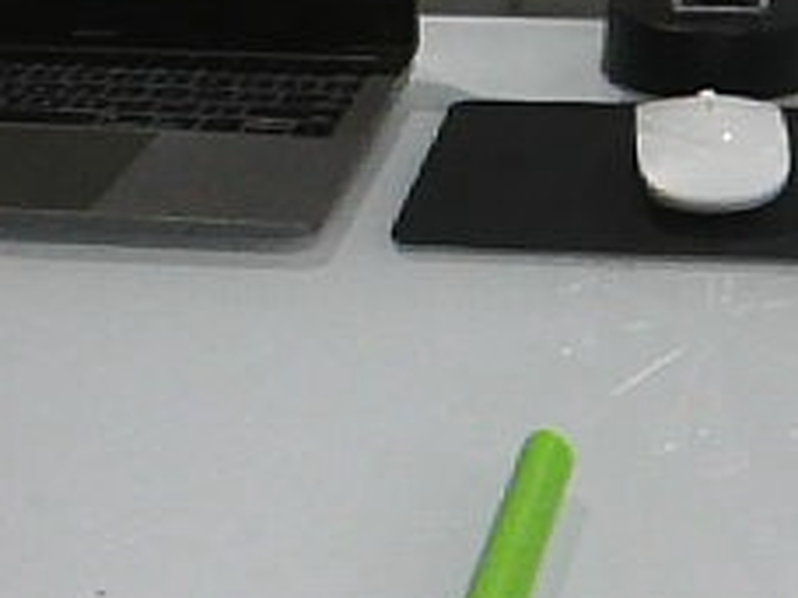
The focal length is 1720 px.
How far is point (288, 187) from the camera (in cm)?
65.4
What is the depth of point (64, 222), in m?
0.631
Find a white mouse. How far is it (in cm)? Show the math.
Pixel: (708, 148)
Edges: (638, 152), (789, 152)
Apparent size = 789 − 638 = 151 px
Real size ≈ 5.6 cm
Depth = focal length × real size ÷ apparent size = 1720 × 5.6 ÷ 151 = 63.8 cm
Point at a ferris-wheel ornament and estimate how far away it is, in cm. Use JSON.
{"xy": [729, 26], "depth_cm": 75.6}
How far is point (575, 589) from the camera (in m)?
0.437
